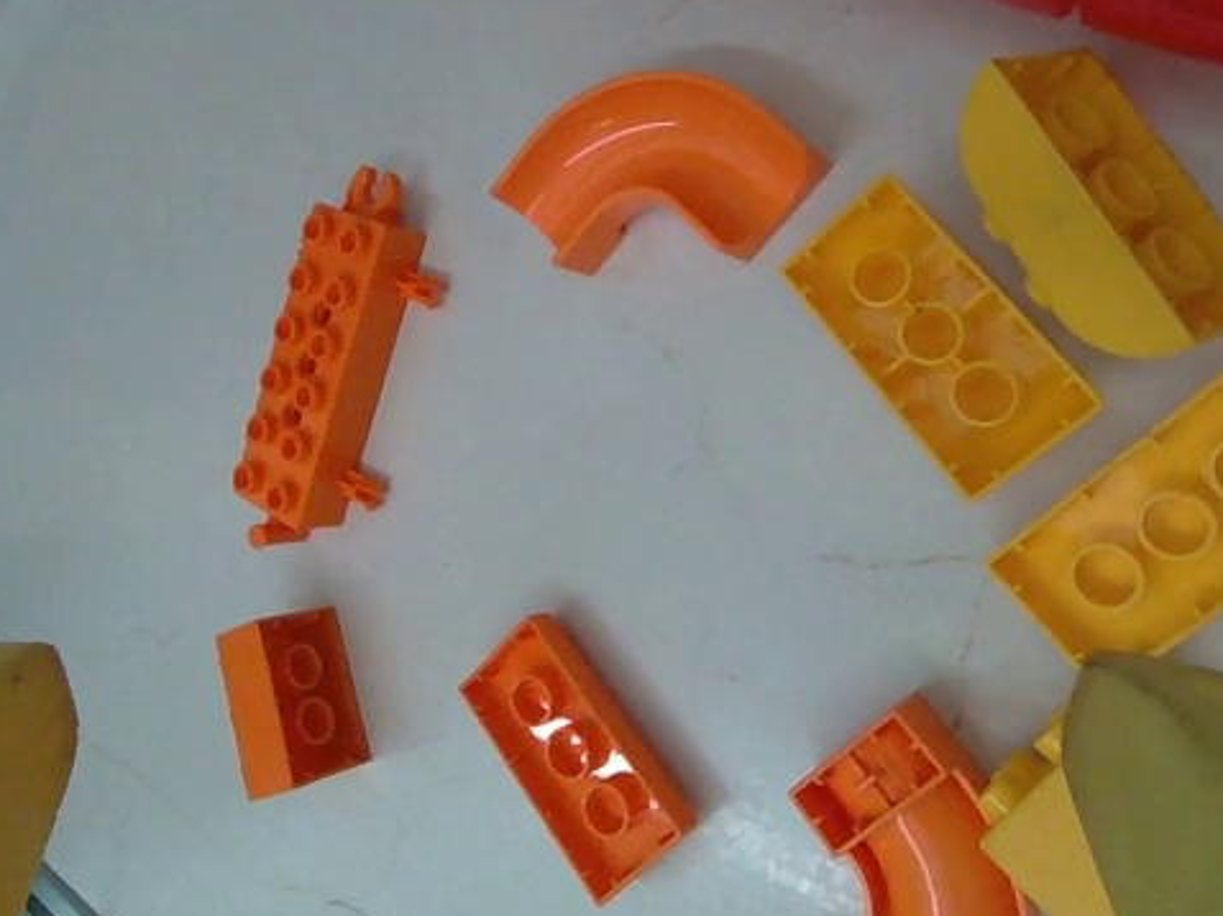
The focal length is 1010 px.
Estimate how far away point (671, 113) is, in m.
0.25
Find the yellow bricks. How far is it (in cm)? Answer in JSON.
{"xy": [942, 336], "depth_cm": 20.4}
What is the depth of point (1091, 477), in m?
0.19
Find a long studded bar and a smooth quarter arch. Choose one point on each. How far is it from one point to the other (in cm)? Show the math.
Long studded bar: pixel (323, 367), depth ≈ 30.1 cm
Smooth quarter arch: pixel (661, 167), depth ≈ 25.2 cm
Difference across the image ≈ 10.9 cm
Depth difference = 30.1 − 25.2 = 4.9 cm
Total distance = √(difference across the image² + depth difference²) = √(10.9² + 4.9²) = 12.0 cm
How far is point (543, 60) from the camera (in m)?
0.29
